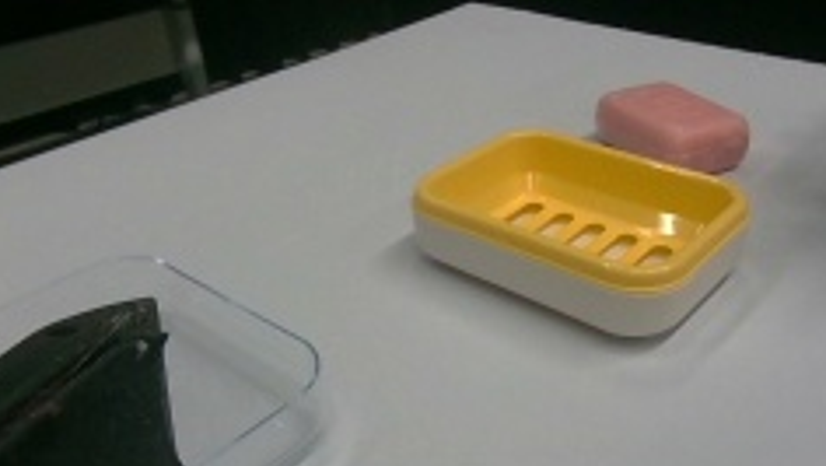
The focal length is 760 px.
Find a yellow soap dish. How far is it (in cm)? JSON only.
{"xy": [600, 229], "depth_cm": 35.2}
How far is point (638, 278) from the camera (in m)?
0.276
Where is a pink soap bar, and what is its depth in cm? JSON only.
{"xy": [659, 120], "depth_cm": 40.7}
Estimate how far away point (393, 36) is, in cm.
66.6
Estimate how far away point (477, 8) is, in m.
0.727
